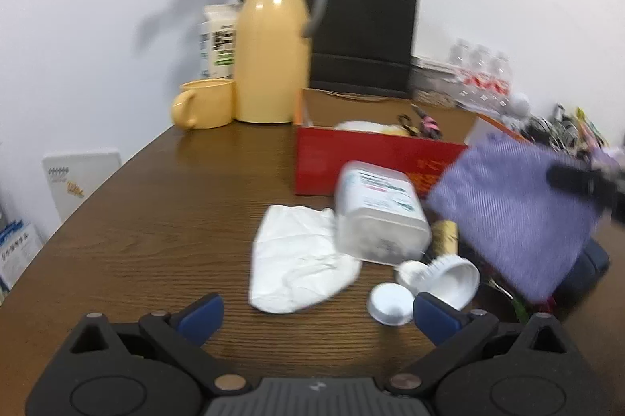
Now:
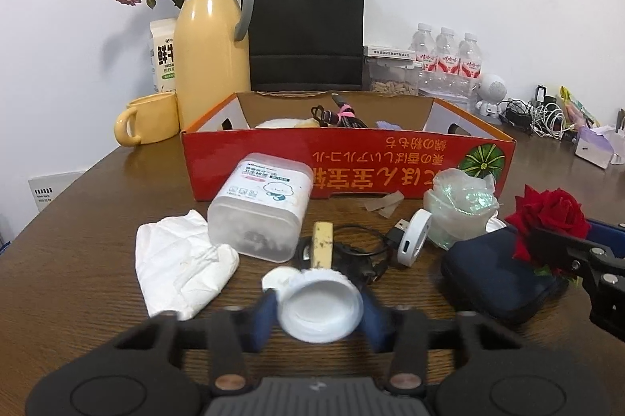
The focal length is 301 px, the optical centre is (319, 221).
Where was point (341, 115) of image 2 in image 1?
[428, 126]
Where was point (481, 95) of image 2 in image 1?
[507, 110]
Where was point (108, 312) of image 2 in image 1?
[242, 304]
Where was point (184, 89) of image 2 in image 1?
[244, 78]
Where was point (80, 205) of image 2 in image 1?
[148, 188]
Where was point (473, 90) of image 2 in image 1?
[501, 105]
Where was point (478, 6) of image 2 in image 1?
[512, 27]
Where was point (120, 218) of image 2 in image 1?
[210, 205]
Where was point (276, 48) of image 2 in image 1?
[330, 47]
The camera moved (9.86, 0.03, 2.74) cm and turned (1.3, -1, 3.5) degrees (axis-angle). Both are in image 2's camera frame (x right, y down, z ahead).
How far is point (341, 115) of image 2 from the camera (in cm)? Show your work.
Same point in image 1: (428, 126)
Lens distortion: too large to triangulate
Depth ~ 29.3 cm
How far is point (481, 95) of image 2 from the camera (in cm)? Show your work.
Same point in image 1: (507, 110)
Lens distortion: too large to triangulate
Depth ~ 64.4 cm
